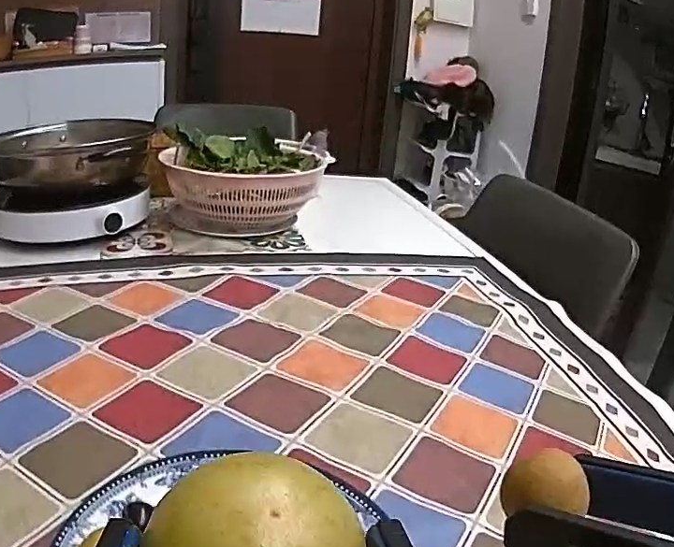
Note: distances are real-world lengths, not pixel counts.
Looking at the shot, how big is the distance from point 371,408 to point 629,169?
204.4 cm

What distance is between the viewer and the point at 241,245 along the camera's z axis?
31.16 inches

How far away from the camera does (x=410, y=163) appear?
7.830ft

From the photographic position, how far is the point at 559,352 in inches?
24.52

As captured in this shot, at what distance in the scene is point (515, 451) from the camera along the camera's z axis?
445 mm

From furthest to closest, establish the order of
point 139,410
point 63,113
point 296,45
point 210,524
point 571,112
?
point 296,45, point 571,112, point 63,113, point 139,410, point 210,524

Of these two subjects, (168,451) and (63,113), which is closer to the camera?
(168,451)

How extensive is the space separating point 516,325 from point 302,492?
2.017 feet

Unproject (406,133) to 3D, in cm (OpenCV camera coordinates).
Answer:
(30.1, -59.6, 237.7)

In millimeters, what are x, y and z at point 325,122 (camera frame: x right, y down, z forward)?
(-37, -665, 2465)

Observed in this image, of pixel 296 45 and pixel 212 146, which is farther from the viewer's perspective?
pixel 296 45

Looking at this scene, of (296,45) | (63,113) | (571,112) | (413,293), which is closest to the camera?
(413,293)

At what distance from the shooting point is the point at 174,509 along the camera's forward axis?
0.09 m

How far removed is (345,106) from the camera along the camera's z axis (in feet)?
8.08

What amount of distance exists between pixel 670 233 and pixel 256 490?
1741mm

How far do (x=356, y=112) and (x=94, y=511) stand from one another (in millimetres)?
2353

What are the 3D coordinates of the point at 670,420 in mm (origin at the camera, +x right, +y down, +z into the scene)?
(358, 134, 522)

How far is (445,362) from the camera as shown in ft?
1.85

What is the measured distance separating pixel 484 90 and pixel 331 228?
153.5 cm

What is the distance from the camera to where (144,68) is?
1759 millimetres

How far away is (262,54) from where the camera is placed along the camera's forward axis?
2.28 m

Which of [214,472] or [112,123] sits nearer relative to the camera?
[214,472]

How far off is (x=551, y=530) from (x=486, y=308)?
0.59 m
